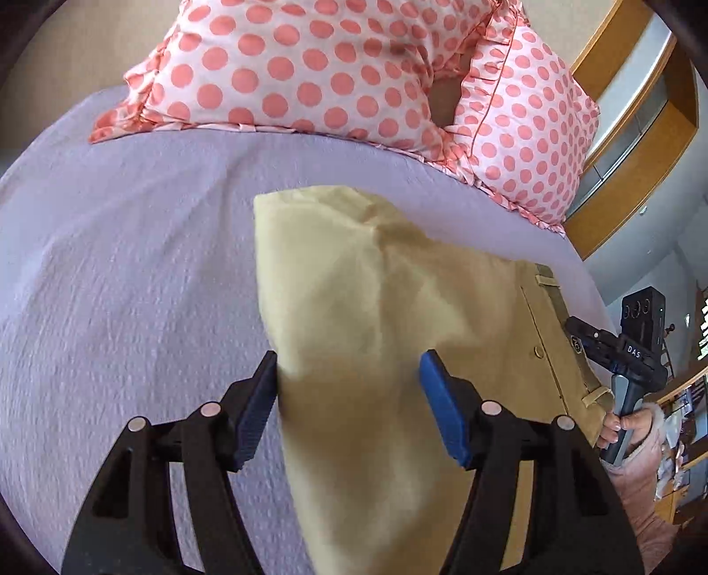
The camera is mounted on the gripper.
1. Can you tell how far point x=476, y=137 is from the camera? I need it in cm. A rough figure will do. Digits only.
38
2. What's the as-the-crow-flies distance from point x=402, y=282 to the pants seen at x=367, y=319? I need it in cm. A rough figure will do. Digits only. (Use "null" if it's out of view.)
3
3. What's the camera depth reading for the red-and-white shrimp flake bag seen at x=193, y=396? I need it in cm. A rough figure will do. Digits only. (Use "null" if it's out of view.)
null
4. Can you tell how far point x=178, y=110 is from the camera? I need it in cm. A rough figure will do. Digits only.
19
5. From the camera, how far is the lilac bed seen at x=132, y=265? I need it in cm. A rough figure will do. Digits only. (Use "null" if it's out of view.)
12
